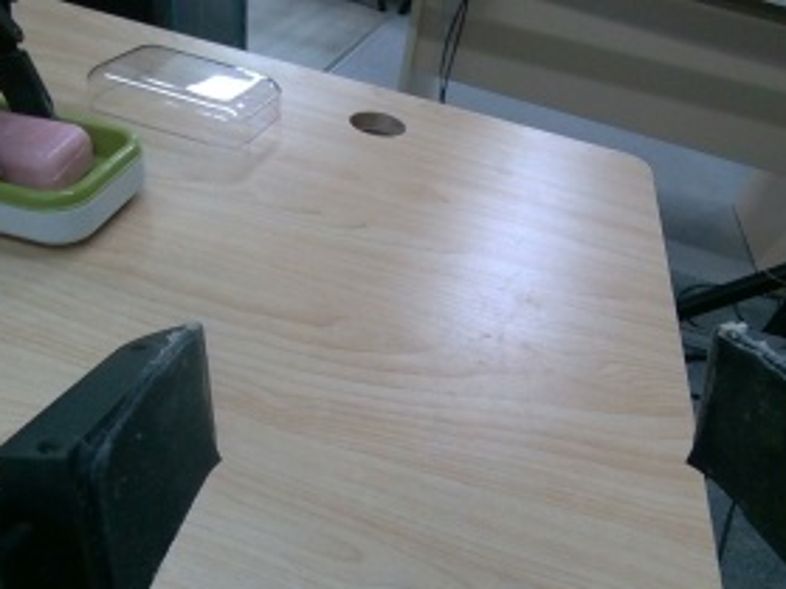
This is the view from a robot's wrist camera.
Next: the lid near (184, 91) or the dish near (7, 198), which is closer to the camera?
Looking at the lid near (184, 91) and the dish near (7, 198), what sits nearer the lens is the dish.

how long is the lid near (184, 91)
The longest visible dimension of the lid near (184, 91) is 13.6 cm.

